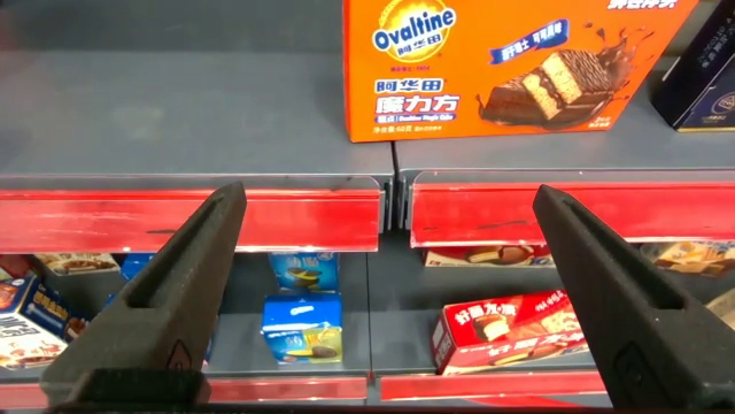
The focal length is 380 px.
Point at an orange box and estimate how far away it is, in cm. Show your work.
Position in the image: (494, 69)
Edge pixels: (345, 71), (648, 71)
Apparent size = 648 - 345 = 303 px
Real size ~ 17.5 cm
Distance from the camera = focal length * real size / apparent size = 380 * 17.5 / 303 = 21.9 cm
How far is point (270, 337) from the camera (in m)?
0.455
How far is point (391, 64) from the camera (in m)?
0.199
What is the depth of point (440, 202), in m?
0.224
